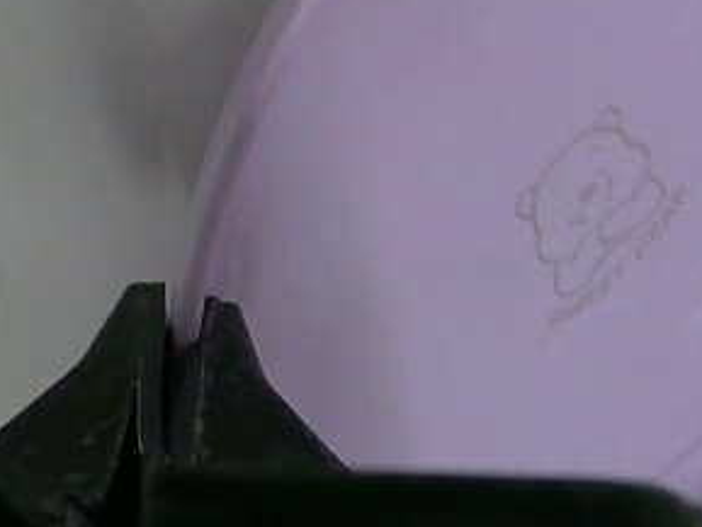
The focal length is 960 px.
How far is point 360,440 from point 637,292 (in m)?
0.070

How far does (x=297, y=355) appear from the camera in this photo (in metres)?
0.166

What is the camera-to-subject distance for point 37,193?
158mm

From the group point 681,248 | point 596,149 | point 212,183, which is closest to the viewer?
point 212,183

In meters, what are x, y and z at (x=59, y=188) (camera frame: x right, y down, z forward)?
(-0.050, -0.013, 0.159)

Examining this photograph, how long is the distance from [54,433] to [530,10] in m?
0.112

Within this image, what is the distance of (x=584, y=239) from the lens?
0.196 m

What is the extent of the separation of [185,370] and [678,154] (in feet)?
0.417

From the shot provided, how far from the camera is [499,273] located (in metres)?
0.188

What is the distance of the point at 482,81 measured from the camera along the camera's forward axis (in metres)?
0.164

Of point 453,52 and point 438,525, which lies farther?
point 453,52

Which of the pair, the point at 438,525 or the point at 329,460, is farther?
the point at 329,460

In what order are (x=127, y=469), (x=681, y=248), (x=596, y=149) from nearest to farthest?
(x=127, y=469)
(x=596, y=149)
(x=681, y=248)

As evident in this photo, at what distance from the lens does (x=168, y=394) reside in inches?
4.03

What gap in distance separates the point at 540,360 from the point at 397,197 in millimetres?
59

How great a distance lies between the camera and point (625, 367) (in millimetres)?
221

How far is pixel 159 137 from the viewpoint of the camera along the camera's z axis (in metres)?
0.163

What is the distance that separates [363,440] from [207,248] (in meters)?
0.060

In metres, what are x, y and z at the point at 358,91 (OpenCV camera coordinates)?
(0.001, -0.027, 0.152)

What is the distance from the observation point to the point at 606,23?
172mm

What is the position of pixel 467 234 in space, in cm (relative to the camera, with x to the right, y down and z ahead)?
(2.1, -0.6, 17.9)

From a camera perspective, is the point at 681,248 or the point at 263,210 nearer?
the point at 263,210

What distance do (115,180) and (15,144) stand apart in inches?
0.74
